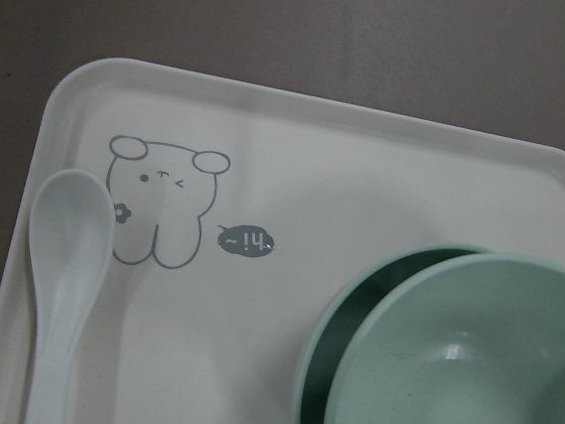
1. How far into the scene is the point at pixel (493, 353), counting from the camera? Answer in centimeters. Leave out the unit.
20.5
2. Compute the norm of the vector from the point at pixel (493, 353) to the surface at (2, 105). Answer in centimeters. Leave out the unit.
26.0
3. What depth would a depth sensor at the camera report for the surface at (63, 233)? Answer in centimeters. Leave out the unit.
21.1
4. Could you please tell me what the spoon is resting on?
The spoon is resting on the pale tray.
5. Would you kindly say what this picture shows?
The picture shows a pale tray with a cartoon animal printed on it, holding a light-coloured spoon and two green bowls.
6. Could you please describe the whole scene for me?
A pale tray with rounded corners and a raised rim rests on a dark, plain surface, and it is decorated with a simple cartoon animal and a grey speech bubble reading "hi~". A pale spoon lies along the left side of the tray. Two light green bowls, one overlapping the other, sit at the lower right.
